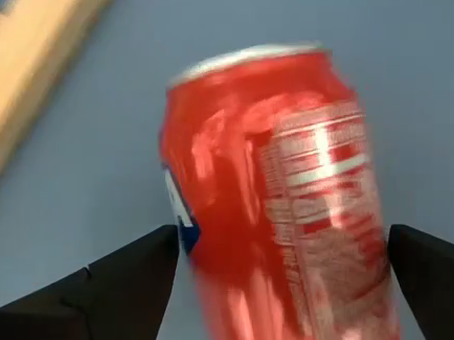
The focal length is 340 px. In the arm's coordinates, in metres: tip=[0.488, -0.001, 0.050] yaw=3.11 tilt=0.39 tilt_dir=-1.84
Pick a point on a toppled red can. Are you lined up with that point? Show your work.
Toppled red can: pixel (280, 199)
Where the gripper would land: (283, 238)
Error right in the picture ≈ -0.005 m
Error up in the picture ≈ 0.013 m
Picture right, in the arm's axes = (cos(yaw), sin(yaw)) = (cos(3.11), sin(3.11)) = (-1.000, 0.032)
Picture up, in the arm's axes = (-sin(yaw), cos(yaw)) = (-0.032, -1.000)
Move = error right * picture right + error up * picture up = -0.005 * (-1.000, 0.032) + 0.013 * (-0.032, -1.000) = (0.005, -0.013) m
Target = tip + move = (0.488, -0.001) + (0.005, -0.013) = (0.493, -0.014) m
Length of the move = sqrt(0.005^2 + (-0.013)^2) = 0.014 m
Lined up (within 0.02 m)? 0.014 < 0.02, so yes
